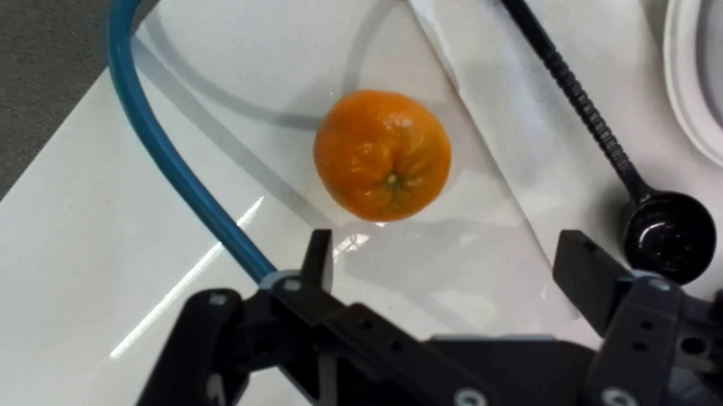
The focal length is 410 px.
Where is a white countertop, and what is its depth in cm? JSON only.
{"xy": [74, 254], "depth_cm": 19.8}
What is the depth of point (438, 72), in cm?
17.5
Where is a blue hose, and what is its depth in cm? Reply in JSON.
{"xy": [169, 168], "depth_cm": 13.7}
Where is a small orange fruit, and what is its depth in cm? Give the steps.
Location: (381, 154)
Opposite edges: (326, 114), (437, 197)
Size in pixels = sqrt((437 - 326)**2 + (197 - 114)**2) = 139 px
Actual size ~ 5.5 cm
Distance from the camera = focal length * actual size / size in pixels = 410 * 5.5 / 139 = 16.2 cm
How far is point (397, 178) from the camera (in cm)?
15.8
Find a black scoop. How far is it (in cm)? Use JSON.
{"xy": [670, 236], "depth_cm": 18.9}
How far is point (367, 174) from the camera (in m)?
0.156
